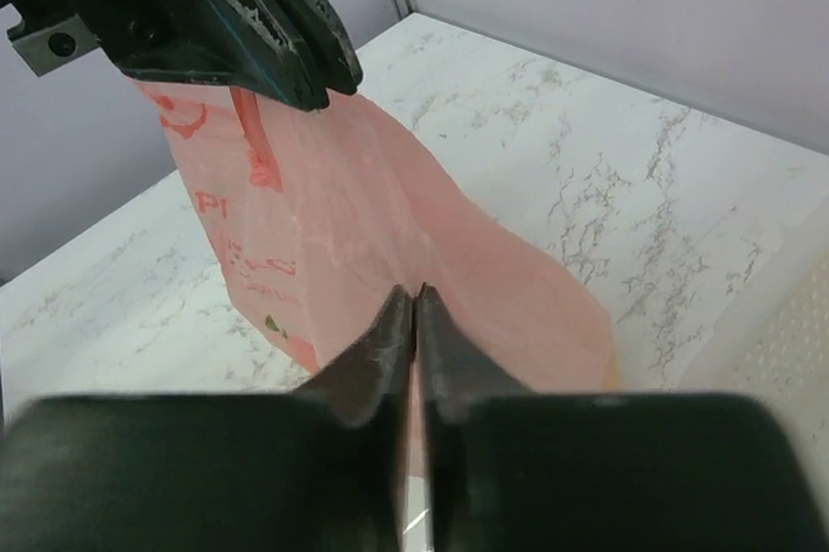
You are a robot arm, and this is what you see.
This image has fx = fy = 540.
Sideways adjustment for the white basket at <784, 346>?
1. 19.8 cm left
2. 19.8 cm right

2.

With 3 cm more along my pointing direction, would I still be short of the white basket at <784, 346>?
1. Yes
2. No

1.

